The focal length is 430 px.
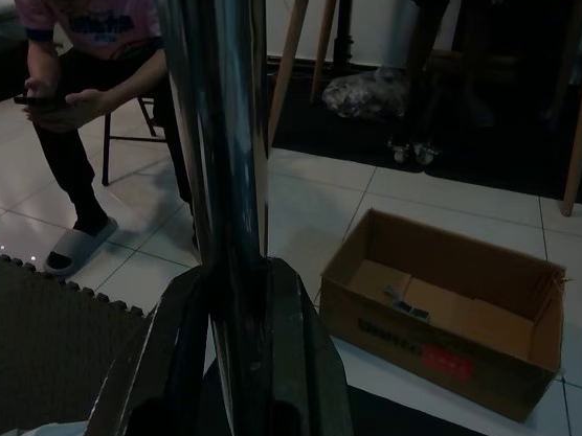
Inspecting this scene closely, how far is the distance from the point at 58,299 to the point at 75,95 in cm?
48.4

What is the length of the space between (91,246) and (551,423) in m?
1.108

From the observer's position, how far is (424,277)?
1031mm

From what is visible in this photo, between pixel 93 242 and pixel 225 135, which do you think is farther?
pixel 93 242

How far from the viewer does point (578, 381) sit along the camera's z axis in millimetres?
837

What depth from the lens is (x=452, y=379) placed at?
0.786 meters

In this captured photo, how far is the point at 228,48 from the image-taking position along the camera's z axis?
0.252ft

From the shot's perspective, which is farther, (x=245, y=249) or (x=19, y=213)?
(x=19, y=213)

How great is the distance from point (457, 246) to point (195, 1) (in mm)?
956

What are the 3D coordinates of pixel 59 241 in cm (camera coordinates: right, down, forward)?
(-61.5, 6.1, 108.8)

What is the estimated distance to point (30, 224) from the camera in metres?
1.233

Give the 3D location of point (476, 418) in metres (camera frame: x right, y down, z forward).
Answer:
(0.339, 0.367, 0.772)

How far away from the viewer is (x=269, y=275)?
0.093 m

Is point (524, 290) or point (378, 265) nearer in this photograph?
point (524, 290)

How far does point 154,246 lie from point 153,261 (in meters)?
0.064

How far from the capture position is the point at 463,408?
2.583 feet

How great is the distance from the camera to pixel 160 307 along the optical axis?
0.278 feet

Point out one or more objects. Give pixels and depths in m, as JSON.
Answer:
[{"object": "seated person", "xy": [75, 48], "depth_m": 1.001}]
